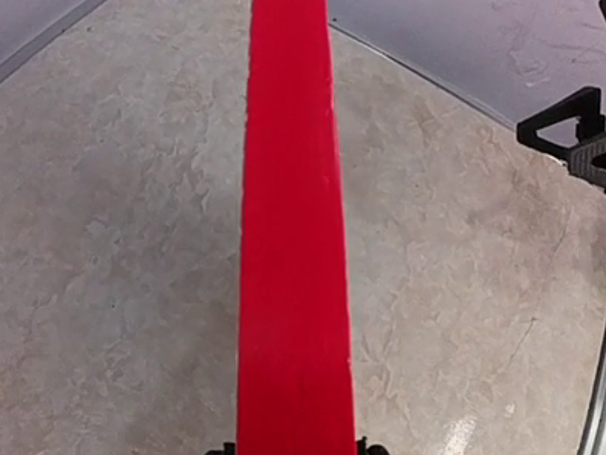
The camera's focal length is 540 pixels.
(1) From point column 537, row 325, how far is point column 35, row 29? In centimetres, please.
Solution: 64.3 centimeters.
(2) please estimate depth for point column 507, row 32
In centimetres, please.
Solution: 63.0 centimeters.
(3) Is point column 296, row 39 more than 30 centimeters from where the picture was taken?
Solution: No.
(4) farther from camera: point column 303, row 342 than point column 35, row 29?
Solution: No.
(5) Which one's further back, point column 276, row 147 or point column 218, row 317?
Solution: Point column 218, row 317.
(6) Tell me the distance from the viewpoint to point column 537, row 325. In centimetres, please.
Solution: 51.4 centimeters.
